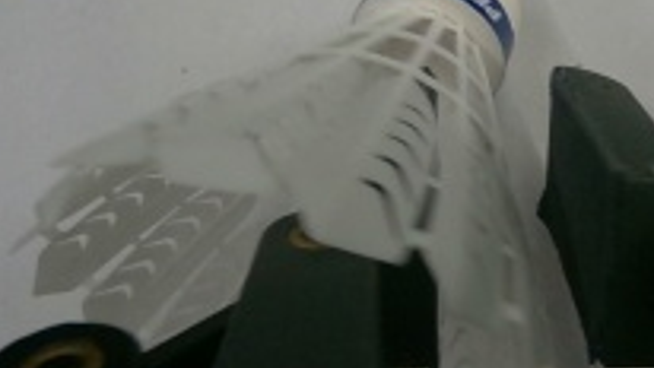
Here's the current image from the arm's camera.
> What distance separates the surface at (166, 87) from the camera? Tell me briefly.
13.9 cm.
> How far off is the surface at (1, 188) from whoever took this picture? Tell me briefly.
Its depth is about 13.8 cm.
> What depth would a depth sensor at the camera report for the surface at (611, 239)? Tell me briefly.
7.0 cm.
> does the surface at (217, 90) exceed 31 cm in distance from the camera
No
> Compare the surface at (334, 293) with the surface at (592, 87): which one is closer to the camera? Tell me briefly.
the surface at (334, 293)
> The surface at (592, 87) is how far from the surface at (334, 293)? Tell me briefly.
Somewhere around 4.7 cm.
